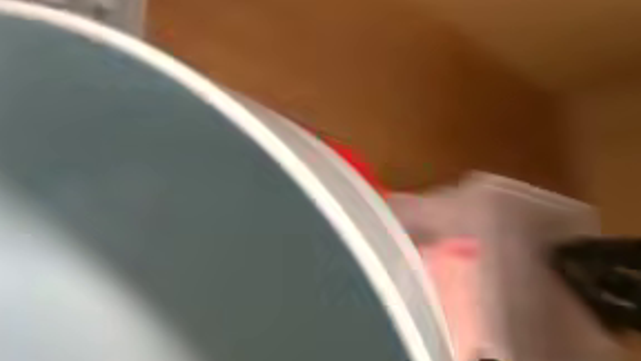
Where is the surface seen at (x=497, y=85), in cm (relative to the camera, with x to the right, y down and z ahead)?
(22.1, -11.9, 88.2)

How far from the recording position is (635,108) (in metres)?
1.04

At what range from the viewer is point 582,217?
0.78 metres

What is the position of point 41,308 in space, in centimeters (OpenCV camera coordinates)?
(-5.6, 2.6, 16.4)

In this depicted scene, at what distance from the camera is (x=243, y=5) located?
1.731 feet

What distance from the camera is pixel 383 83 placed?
0.66 m

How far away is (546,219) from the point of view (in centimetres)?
74.9

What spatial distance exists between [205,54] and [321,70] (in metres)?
0.12

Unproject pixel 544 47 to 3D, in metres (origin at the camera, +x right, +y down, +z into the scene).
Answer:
(0.290, -0.173, 0.903)

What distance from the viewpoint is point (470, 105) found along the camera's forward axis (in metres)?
0.81

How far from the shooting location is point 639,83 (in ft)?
3.39

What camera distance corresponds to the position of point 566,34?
866 mm

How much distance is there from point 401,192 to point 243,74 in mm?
170

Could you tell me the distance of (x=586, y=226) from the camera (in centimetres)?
78.7
